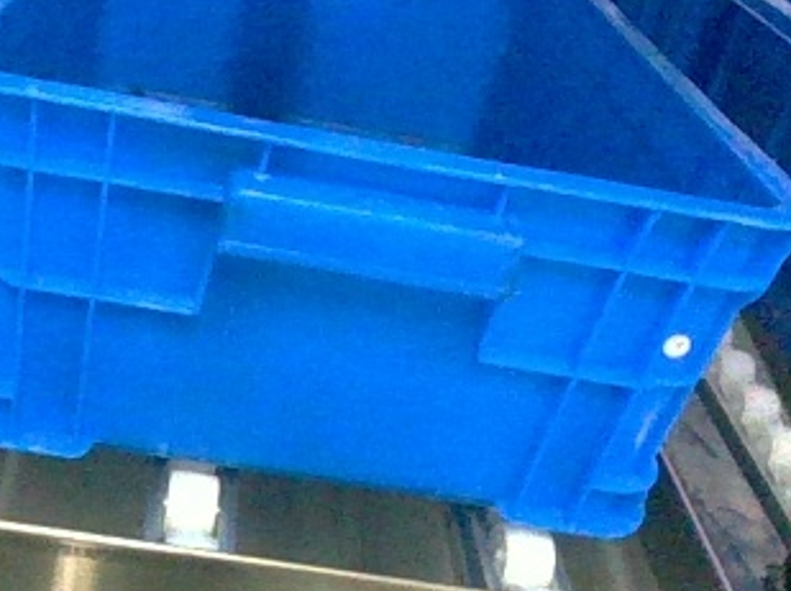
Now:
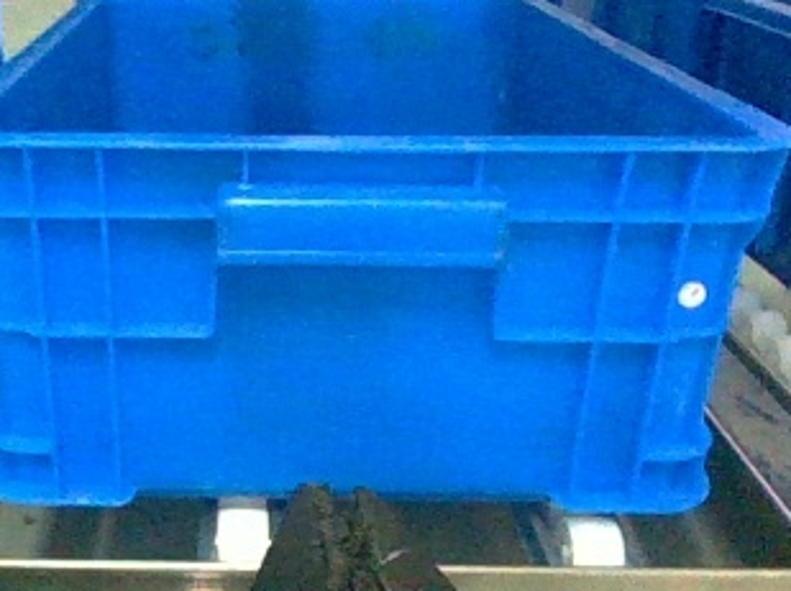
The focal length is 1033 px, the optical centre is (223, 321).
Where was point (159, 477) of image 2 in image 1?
[118, 435]
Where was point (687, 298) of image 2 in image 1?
[672, 348]
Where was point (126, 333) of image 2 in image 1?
[109, 298]
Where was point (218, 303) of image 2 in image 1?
[210, 284]
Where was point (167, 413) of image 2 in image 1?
[136, 377]
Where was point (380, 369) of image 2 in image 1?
[358, 369]
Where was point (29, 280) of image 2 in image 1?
[15, 229]
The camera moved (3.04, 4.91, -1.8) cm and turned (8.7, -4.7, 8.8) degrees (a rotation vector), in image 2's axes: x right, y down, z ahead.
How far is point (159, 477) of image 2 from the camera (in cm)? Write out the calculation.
In image 1: (118, 435)
Lens distortion: small
Without the rotation = (118, 435) rotated by (-8.7, 4.7, -8.8) degrees = (232, 605)
Parallax in y = 605 − 477 = 128 px
Pixels from centre = 605 − 321 = 284 px
Depth = (focal length × move down − pixels from centre × move ahead) ÷ parallax = (1033 × 4.91 − 284 × (-1.8)) ÷ 128 = (5072.03 − (-511.2)) ÷ 128 = 5583.23 ÷ 128 = 43.6 cm
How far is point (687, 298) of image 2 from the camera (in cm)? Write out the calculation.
In image 1: (672, 348)
Lens distortion: small
Without the rotation = (672, 348) rotated by (-8.7, 4.7, -8.8) degrees = (793, 431)
Parallax in y = 431 − 298 = 133 px
Pixels from centre = 431 − 321 = 110 px
Depth = (focal length × move down − pixels from centre × move ahead) ÷ parallax = (1033 × 4.91 − 110 × (-1.8)) ÷ 133 = (5072.03 − (-198)) ÷ 133 = 5270.03 ÷ 133 = 39.6 cm
